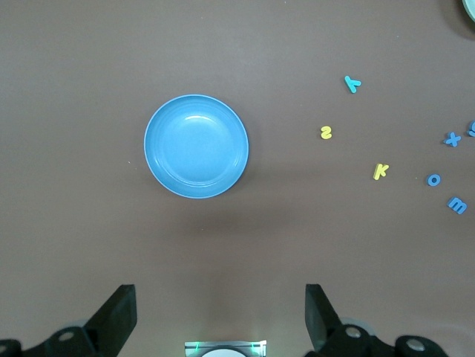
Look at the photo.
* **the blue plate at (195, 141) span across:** 20 centimeters
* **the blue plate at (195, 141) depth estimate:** 56 centimeters
